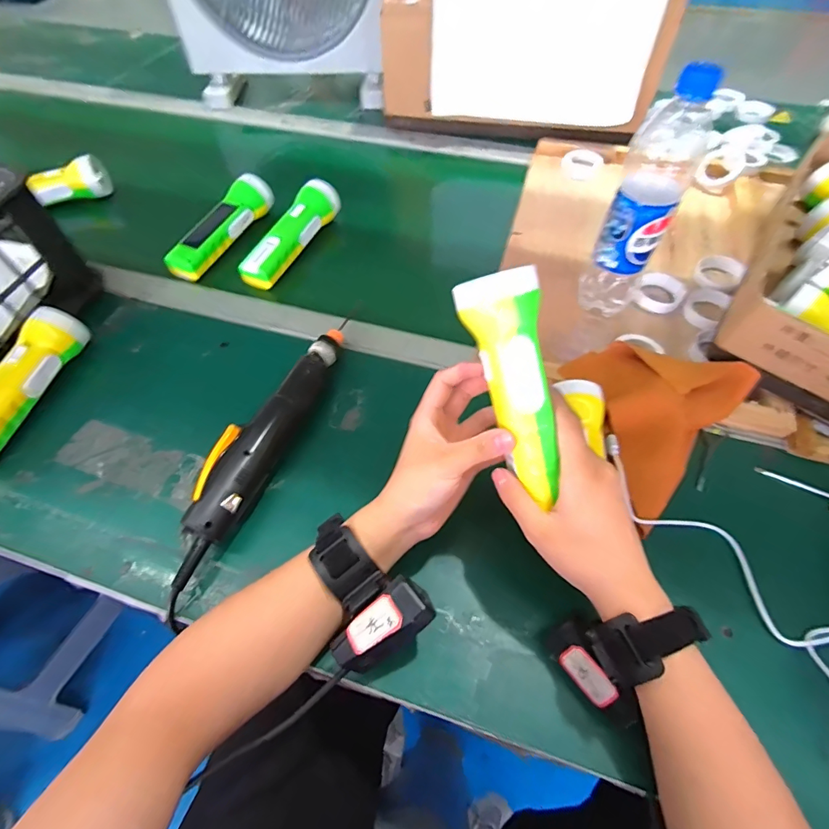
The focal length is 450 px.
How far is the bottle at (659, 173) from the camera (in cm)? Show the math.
Edge pixels: (711, 63), (586, 311)
Actual size across the view ≈ 27.2 cm
Size in the image = √((711 − 586)² + (311 − 63)²) = 278 px
Depth = focal length × actual size / size in the image = 450 × 27.2 / 278 = 44.0 cm
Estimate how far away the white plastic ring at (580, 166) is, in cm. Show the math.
Edge pixels: (560, 163), (604, 163)
Actual size across the view ≈ 6.6 cm
Size in the image = 604 − 560 = 44 px
Depth = focal length × actual size / size in the image = 450 × 6.6 / 44 = 67.5 cm
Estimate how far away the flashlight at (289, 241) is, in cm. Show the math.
Edge pixels: (331, 185), (250, 286)
Actual size across the view ≈ 17.1 cm
Size in the image = √((331 − 250)² + (286 − 185)²) = 129 px
Depth = focal length × actual size / size in the image = 450 × 17.1 / 129 = 59.7 cm
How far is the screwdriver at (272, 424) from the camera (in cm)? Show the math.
Edge pixels: (330, 330), (200, 538)
Actual size across the view ≈ 23.4 cm
Size in the image = √((330 − 200)² + (538 − 330)²) = 245 px
Depth = focal length × actual size / size in the image = 450 × 23.4 / 245 = 43.0 cm
